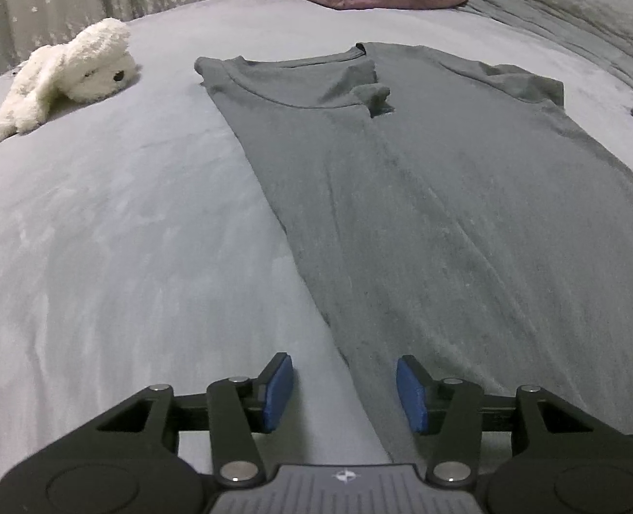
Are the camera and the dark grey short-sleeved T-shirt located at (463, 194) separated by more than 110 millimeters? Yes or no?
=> yes
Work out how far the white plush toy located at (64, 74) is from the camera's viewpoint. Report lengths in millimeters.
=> 378
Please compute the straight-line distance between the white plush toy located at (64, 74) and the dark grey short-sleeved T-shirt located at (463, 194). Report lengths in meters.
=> 0.537
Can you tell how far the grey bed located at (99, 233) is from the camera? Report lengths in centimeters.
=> 22.9
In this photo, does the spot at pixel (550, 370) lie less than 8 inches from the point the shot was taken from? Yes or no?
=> yes
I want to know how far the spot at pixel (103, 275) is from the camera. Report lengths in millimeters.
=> 203
